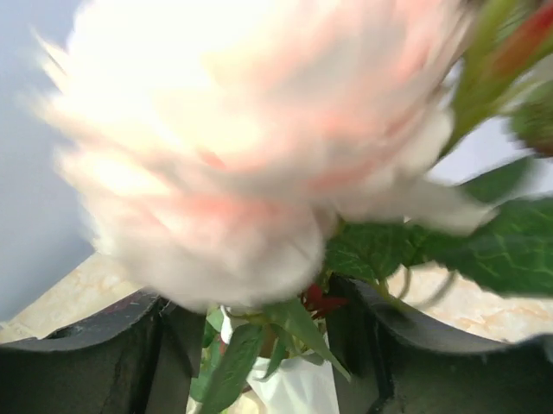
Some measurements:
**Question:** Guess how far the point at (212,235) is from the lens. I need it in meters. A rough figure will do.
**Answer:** 0.07 m

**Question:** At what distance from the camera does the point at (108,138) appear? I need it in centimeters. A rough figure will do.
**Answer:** 7 cm

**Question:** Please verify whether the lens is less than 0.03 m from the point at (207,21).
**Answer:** no

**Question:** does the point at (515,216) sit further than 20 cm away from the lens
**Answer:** no

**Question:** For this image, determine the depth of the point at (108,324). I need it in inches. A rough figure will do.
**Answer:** 3 in

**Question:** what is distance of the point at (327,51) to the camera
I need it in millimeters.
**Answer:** 64 mm

